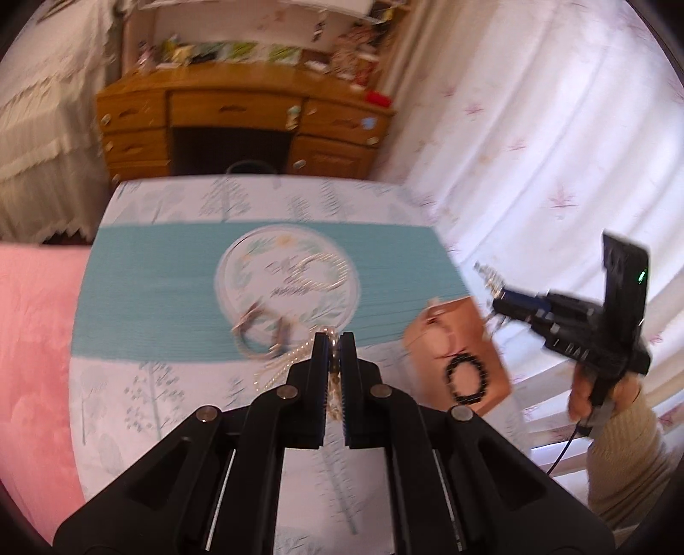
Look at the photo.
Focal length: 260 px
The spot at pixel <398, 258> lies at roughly 46.3 centimeters from the camera.
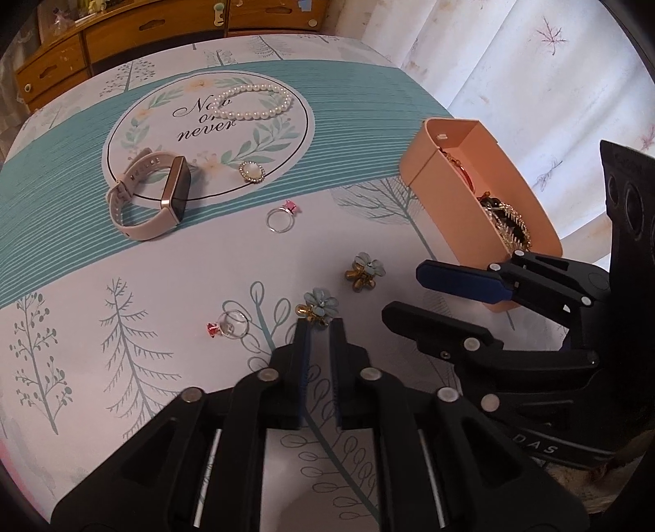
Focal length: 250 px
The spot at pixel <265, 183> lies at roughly 17.0 centimeters from the camera.
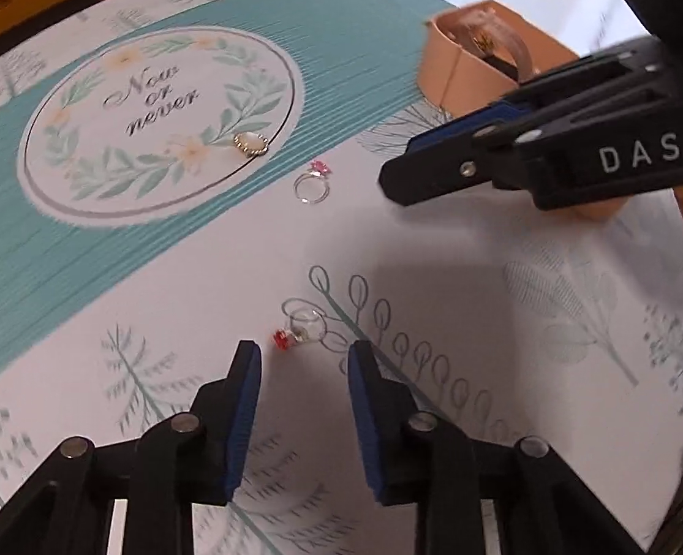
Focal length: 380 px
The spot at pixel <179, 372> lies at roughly 13.9 centimeters from the camera.
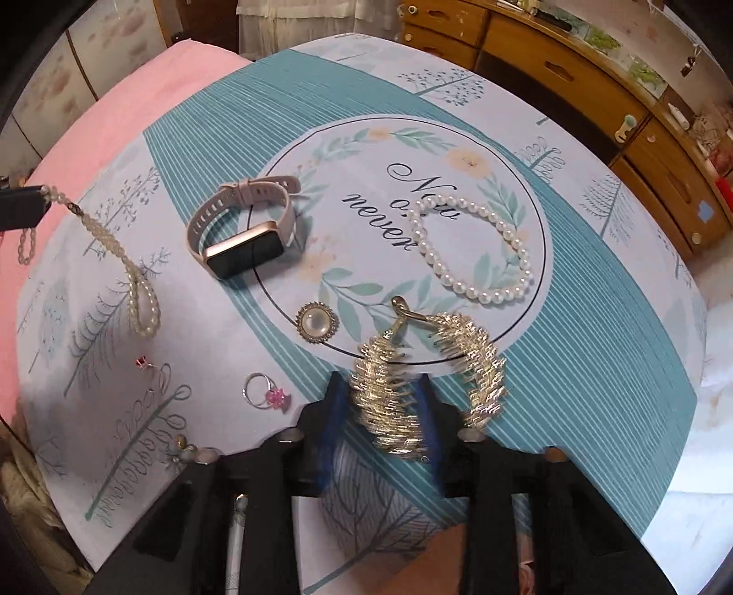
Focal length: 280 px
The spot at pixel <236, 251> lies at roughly 12.6 centimeters from the camera.
